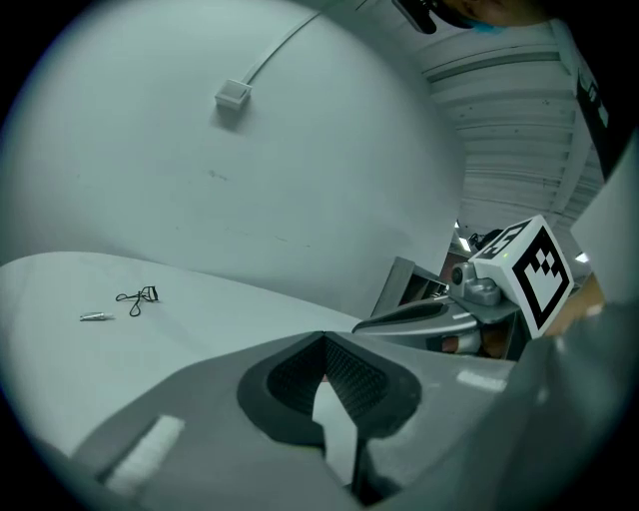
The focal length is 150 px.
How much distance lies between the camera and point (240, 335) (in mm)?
261

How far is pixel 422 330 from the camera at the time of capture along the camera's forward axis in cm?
8.8

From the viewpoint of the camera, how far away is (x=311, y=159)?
0.481 metres

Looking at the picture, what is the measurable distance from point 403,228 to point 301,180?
0.662 m

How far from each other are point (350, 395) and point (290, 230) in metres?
0.503

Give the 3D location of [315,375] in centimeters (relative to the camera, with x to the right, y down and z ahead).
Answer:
(-0.4, 8.0, 8.6)

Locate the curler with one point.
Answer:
(139,297)

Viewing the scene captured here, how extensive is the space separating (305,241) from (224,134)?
451mm

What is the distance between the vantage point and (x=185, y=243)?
0.374 metres

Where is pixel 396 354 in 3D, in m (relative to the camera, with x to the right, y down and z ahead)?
(0.039, 0.050, 0.064)

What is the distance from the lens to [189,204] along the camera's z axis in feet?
1.154

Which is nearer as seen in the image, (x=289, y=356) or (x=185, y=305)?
(x=289, y=356)

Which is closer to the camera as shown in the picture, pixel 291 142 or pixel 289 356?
pixel 289 356

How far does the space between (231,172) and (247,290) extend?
37.2 centimetres

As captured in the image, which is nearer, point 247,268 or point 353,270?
point 247,268

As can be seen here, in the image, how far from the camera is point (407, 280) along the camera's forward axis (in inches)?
29.70

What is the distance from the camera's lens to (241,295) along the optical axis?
40.2 centimetres

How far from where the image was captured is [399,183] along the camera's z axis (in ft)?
2.349
